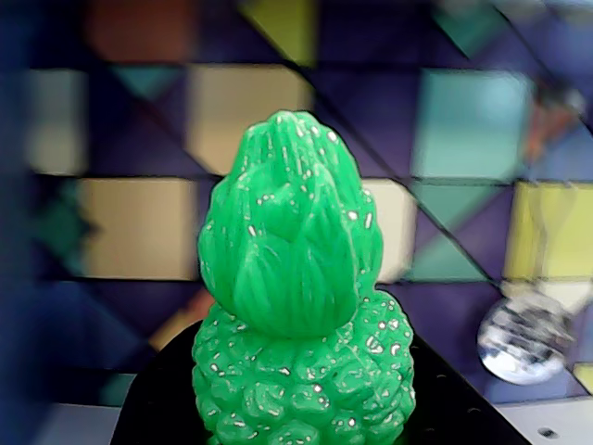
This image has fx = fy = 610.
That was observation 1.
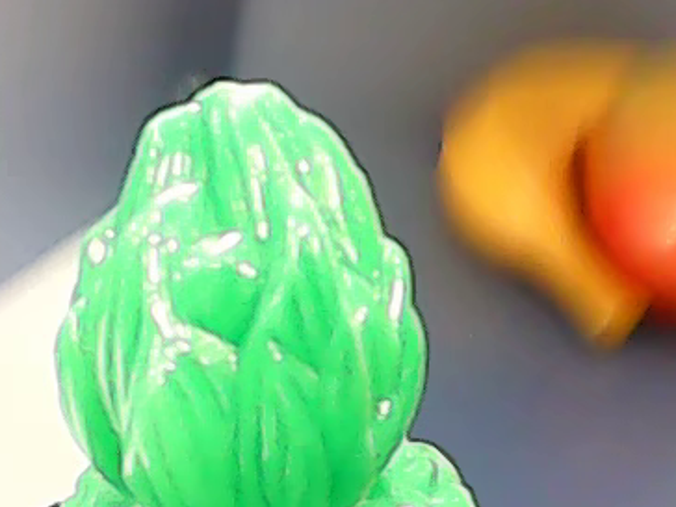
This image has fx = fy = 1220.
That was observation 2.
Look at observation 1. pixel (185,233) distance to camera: 30 centimeters
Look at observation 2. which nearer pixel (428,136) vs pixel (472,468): pixel (472,468)
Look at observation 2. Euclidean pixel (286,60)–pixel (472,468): 15 centimeters
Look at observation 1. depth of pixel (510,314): 33 centimeters
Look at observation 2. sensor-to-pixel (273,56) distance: 38 centimeters
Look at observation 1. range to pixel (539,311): 33 centimeters
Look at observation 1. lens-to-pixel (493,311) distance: 33 centimeters
